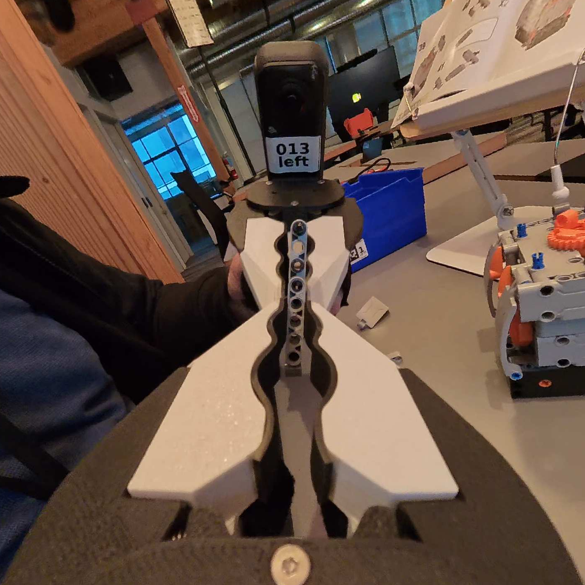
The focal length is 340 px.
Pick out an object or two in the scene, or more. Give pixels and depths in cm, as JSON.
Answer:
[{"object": "table", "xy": [544, 455], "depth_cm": 18.4}]

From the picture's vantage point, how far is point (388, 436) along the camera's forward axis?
70 mm

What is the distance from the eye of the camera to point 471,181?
2.382ft

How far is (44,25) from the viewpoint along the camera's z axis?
14.044 ft

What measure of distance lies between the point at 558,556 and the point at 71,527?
8.1 cm

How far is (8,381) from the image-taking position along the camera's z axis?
24.3cm

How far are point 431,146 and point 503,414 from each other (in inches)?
42.60

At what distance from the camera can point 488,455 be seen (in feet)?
0.22

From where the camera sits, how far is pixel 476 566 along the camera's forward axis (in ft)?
0.15

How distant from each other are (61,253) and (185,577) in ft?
1.30

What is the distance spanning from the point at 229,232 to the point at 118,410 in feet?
0.75

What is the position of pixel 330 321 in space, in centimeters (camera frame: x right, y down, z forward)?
(1.4, 1.1, 11.6)

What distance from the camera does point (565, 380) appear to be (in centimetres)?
20.7

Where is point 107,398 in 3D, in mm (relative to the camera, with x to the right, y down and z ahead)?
(-181, 108, 320)

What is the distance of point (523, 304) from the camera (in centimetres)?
18.0
